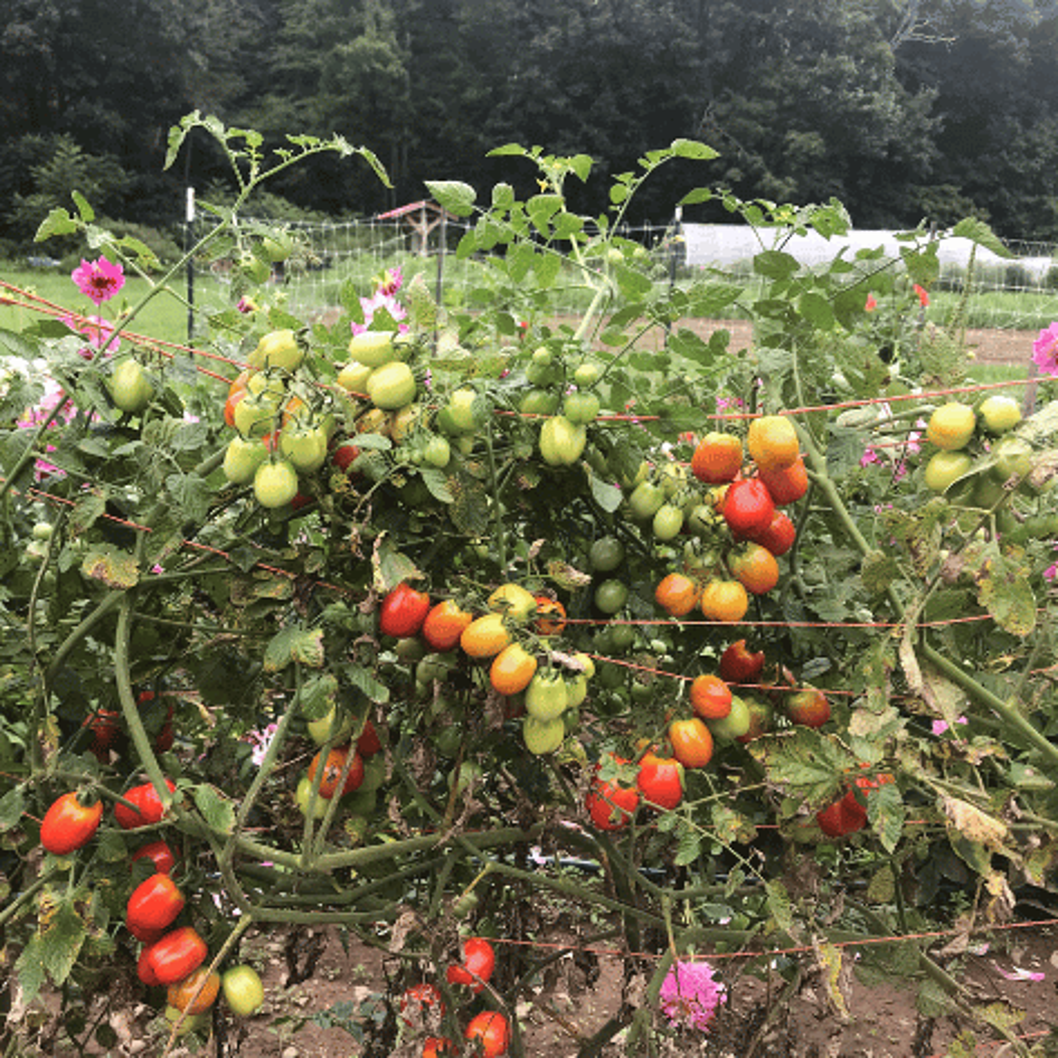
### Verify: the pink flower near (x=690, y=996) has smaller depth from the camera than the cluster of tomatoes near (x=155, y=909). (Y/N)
N.

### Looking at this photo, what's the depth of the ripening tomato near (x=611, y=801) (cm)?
Depth: 126.1cm.

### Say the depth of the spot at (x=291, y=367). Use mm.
Estimated at 1164mm.

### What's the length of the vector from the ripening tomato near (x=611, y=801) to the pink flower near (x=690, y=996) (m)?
Around 0.478m, point to point.

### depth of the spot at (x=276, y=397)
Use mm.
The camera is 1133mm from the spot at (x=276, y=397).

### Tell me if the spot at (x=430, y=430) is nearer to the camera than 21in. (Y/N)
N.

